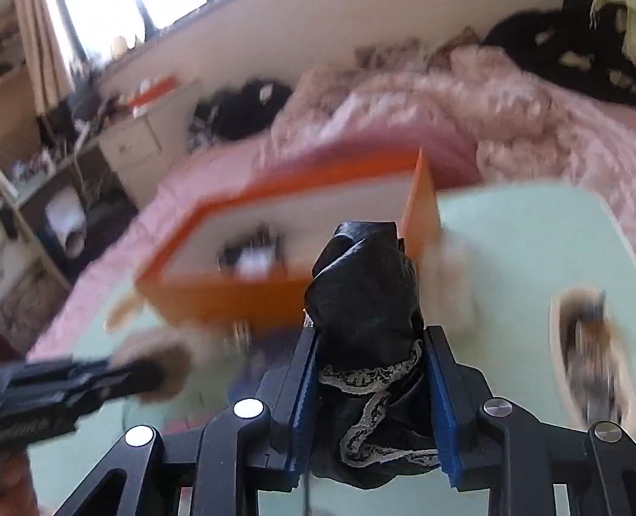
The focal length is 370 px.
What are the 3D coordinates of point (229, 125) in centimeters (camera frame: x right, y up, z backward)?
(-38.0, 54.1, -143.6)

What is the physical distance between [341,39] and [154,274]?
1.290 metres

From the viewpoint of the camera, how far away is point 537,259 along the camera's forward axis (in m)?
0.224

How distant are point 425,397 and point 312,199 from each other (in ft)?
0.826

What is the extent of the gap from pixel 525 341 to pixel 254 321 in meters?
0.178

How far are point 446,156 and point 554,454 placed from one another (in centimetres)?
35.0

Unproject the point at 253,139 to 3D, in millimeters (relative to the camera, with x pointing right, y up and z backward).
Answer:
(-256, 451, -1364)

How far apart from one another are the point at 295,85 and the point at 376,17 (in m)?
0.447

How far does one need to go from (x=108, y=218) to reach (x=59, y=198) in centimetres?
38.4

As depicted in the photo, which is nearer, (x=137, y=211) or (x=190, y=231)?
(x=190, y=231)

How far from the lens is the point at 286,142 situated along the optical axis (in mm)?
1040

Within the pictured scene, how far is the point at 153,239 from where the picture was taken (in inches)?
40.13

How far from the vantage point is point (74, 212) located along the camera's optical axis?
5.241ft

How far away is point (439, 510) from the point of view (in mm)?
135

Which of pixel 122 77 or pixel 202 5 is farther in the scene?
pixel 122 77

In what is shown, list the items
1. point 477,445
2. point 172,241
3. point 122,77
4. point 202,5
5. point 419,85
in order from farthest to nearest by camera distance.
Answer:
point 122,77 → point 202,5 → point 419,85 → point 172,241 → point 477,445

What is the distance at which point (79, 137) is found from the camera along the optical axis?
5.473 feet

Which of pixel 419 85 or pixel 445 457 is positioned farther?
pixel 419 85

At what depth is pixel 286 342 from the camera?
0.236 meters

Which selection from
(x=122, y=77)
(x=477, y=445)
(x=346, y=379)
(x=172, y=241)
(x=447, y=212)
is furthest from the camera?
(x=122, y=77)

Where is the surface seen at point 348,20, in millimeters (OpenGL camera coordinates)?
(89, 900, -1195)

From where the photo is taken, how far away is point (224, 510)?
0.050 m

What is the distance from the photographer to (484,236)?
10.41 inches
